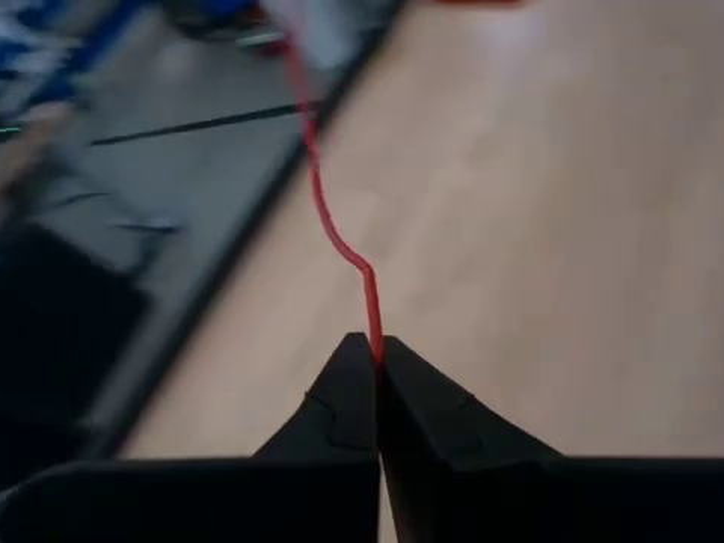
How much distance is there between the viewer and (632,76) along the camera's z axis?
35.0cm

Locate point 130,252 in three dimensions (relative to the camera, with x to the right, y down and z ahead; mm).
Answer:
(-1230, -100, 2523)

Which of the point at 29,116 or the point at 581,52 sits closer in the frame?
the point at 581,52

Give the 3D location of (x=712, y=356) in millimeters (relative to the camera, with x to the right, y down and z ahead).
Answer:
(159, 39, 228)

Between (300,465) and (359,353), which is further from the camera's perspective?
(359,353)

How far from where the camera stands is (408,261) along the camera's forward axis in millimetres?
361

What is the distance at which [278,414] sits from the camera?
0.34 m

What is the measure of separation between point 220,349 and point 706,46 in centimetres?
41.8

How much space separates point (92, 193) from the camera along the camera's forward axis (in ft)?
8.40

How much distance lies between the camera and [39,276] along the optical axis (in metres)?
1.76

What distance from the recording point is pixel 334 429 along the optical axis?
0.07m

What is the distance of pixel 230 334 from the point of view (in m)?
0.42

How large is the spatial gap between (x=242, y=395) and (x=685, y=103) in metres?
0.36

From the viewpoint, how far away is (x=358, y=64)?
561 mm

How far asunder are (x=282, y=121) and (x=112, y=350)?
1.35m

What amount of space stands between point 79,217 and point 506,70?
257.8 cm

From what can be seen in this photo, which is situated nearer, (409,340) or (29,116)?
(409,340)

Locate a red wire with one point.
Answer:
[331,227]
